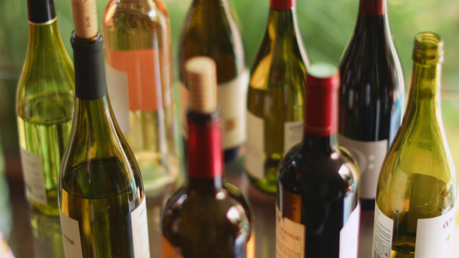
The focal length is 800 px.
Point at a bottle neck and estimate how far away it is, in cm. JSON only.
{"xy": [204, 150], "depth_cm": 64.4}
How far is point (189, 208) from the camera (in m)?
0.693
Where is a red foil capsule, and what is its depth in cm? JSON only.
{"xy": [321, 102], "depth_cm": 66.7}
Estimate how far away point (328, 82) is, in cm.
65.4
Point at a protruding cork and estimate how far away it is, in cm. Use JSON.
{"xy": [202, 84], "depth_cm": 60.7}
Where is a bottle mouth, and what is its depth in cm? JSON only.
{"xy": [428, 48], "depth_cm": 70.5}
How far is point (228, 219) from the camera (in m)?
0.689
